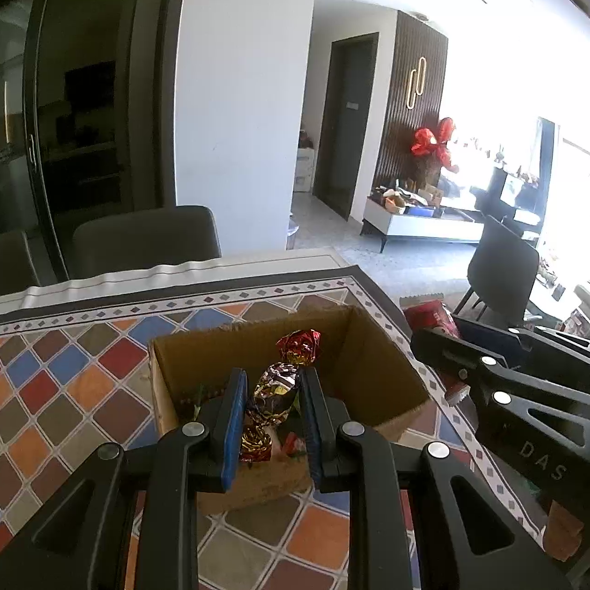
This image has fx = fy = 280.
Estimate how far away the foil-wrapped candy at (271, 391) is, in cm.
11.6
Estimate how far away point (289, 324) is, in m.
0.300
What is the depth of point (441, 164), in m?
2.071
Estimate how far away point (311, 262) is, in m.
0.691
